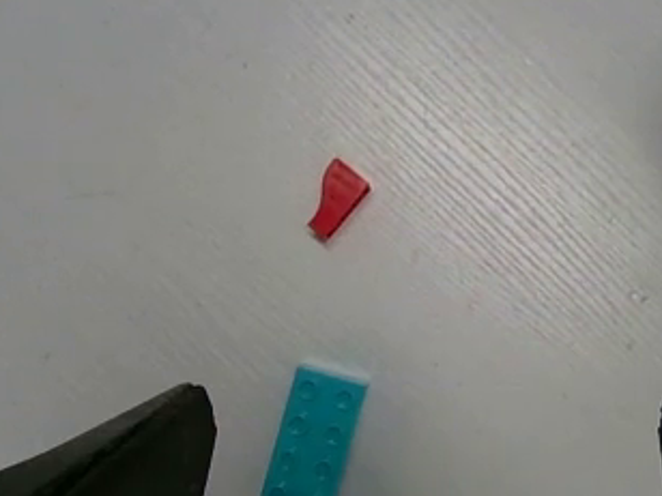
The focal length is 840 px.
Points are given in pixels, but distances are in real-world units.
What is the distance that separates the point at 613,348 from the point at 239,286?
174 mm

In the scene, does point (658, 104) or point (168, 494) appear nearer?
point (168, 494)

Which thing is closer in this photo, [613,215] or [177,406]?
[177,406]

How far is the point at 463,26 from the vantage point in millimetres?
392

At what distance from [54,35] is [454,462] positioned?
26.7 centimetres

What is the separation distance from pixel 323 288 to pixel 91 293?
0.10m

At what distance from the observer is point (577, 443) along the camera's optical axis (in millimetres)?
372

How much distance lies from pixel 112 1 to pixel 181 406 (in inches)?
12.37

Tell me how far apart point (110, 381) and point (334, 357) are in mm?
102

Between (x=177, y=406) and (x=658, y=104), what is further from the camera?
(x=658, y=104)

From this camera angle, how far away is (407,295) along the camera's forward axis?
0.39 m

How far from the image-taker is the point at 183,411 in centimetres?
13.8

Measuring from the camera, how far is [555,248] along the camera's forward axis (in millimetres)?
380

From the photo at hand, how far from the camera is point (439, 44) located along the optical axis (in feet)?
1.29

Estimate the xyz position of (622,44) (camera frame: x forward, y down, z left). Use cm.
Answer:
(38.3, -9.6, -13.5)

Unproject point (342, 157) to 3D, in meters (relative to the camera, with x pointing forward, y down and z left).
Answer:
(0.394, -0.041, -0.006)

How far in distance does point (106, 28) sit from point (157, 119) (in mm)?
47

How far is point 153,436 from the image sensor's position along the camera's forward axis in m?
0.12

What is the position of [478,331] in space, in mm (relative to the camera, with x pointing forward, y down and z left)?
(381, 39, -68)

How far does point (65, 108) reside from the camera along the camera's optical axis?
410 mm

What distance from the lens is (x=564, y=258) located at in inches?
14.94
